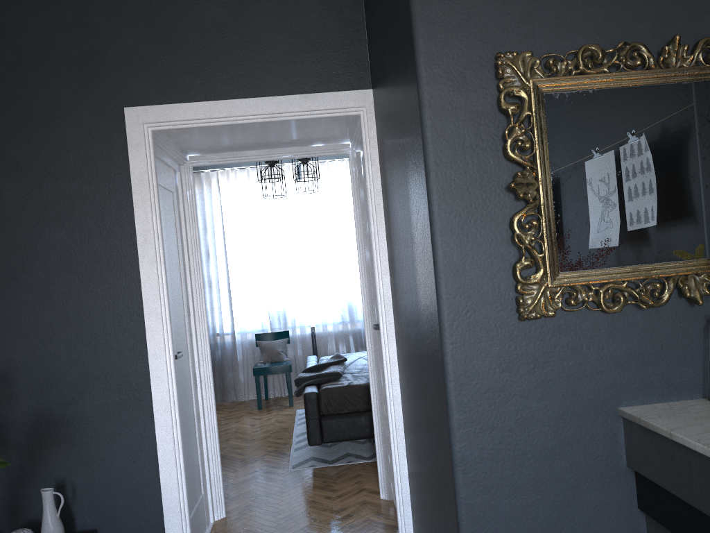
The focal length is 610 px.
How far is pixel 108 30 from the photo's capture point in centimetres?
282

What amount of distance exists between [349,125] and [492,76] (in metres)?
1.63

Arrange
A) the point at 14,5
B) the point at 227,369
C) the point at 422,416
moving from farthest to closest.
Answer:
the point at 227,369 > the point at 14,5 > the point at 422,416

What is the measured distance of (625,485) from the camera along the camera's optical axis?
1814 mm

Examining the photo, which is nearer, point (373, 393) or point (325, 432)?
point (373, 393)

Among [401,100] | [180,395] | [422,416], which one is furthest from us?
[180,395]

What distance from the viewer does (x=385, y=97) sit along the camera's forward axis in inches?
97.2

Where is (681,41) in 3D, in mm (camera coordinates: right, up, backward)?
(967, 695, -1819)

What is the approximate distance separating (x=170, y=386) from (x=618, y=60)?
223cm

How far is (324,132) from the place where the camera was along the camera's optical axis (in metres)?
3.45

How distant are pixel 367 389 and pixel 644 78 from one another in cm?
339

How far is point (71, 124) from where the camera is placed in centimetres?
281

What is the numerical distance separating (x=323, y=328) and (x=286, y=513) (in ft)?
12.2

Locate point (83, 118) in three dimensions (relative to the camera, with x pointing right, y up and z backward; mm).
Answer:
(-1243, 723, -2814)

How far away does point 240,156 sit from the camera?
12.4 feet

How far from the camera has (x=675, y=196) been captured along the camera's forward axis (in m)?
1.80

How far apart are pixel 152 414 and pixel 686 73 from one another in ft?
8.20

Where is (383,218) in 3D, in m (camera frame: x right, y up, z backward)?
(0.13, 0.27, -2.87)

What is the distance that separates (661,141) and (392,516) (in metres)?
2.61

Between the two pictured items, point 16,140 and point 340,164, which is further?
point 340,164

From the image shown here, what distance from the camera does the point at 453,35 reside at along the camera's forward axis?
177 cm

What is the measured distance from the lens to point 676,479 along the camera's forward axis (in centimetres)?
156

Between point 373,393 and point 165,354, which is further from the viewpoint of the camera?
point 373,393
